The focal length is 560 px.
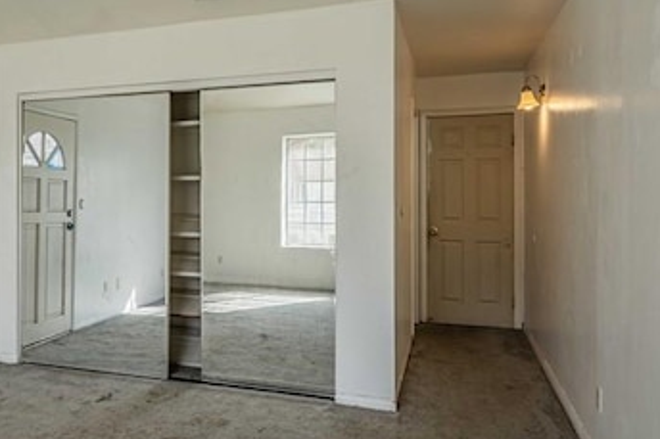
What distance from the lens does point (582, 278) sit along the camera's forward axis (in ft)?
10.4

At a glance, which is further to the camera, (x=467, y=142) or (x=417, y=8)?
(x=467, y=142)

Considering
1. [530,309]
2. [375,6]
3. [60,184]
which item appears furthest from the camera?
[530,309]

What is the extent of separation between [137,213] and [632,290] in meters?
3.04

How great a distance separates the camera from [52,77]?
3776 mm

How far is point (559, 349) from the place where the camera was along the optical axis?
3.86m

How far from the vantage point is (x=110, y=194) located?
4133 mm

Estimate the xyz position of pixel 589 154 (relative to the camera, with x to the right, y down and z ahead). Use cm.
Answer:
(120, -32, 298)

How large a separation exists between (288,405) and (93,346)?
1.71m

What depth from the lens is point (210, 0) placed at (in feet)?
10.9

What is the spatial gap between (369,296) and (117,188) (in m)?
2.06

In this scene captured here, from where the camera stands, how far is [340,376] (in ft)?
11.5

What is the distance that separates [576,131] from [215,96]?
2.17 meters

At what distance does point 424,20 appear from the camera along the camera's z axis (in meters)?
3.75

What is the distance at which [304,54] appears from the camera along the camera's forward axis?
3.47 metres

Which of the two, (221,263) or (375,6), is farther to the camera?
(221,263)

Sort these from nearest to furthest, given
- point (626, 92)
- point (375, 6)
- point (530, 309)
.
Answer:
point (626, 92) → point (375, 6) → point (530, 309)

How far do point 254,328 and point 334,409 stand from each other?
47.9 inches

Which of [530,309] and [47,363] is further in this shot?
[530,309]

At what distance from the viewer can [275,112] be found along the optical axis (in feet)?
13.0

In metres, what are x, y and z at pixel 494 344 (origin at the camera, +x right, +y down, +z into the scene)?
(1.31, 1.03, 5.13)

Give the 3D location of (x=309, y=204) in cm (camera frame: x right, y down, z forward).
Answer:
(-17, -12, 413)

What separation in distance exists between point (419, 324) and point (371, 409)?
2.37 metres
